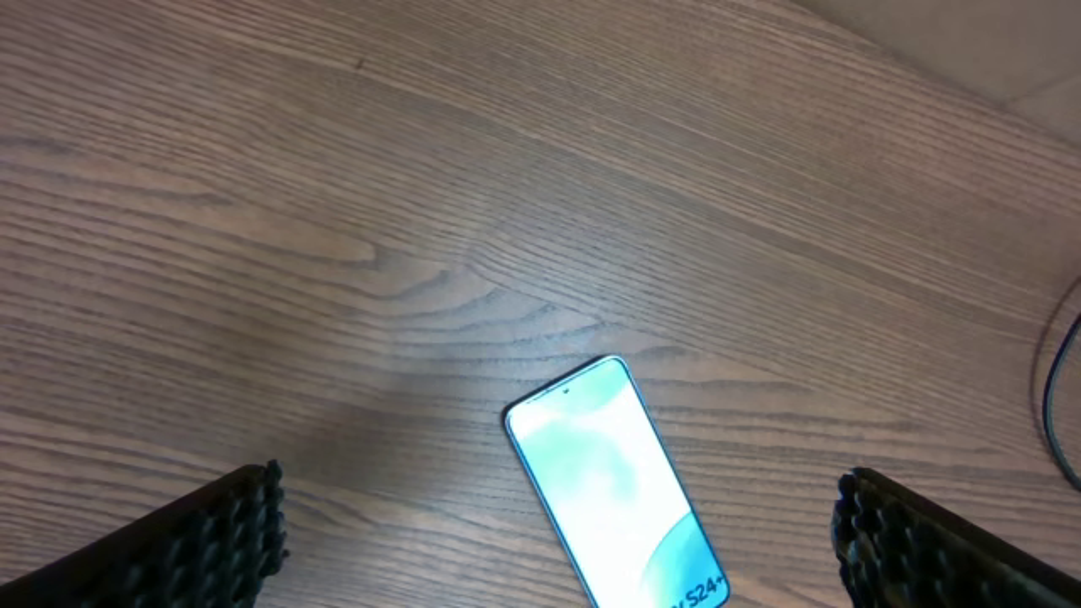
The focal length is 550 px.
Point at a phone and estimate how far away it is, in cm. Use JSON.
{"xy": [583, 433], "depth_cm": 29.8}
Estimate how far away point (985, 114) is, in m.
0.41
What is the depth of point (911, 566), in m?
0.08
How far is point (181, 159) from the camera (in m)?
0.27
